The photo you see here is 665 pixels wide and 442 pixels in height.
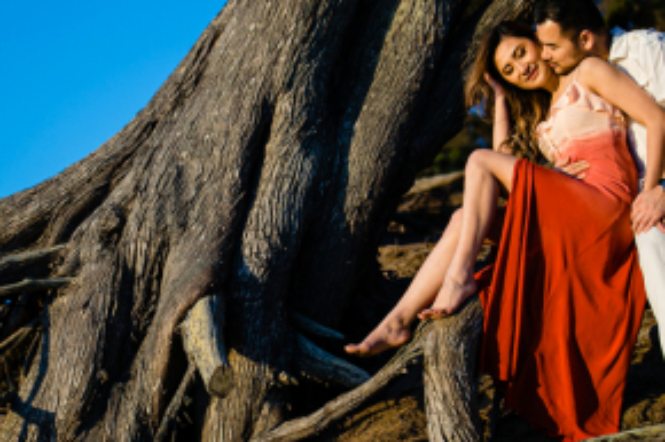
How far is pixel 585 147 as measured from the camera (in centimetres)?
418

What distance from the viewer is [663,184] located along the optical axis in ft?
12.8

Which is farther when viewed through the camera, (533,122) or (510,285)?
(533,122)

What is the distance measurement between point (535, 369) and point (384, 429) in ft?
2.90

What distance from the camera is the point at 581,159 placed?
165 inches

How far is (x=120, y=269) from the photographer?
169 inches

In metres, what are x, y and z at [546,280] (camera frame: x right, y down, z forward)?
(0.93, 0.25, 4.00)

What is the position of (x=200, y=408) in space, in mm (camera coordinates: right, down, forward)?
(-659, 922, 4372)

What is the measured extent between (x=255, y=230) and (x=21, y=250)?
1.26m

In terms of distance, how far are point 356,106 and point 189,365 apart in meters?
1.60

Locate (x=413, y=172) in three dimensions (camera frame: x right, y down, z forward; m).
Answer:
(0.43, -0.27, 4.84)

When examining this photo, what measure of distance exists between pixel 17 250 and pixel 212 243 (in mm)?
1155

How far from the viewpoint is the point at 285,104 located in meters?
4.43

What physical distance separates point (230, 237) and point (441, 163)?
10961 mm

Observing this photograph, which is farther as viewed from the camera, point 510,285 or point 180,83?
point 180,83

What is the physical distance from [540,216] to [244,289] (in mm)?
1407

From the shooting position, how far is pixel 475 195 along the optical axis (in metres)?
4.08

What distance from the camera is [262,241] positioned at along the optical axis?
431cm

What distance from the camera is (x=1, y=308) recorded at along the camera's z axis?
451cm

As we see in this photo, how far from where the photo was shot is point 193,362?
13.3 ft
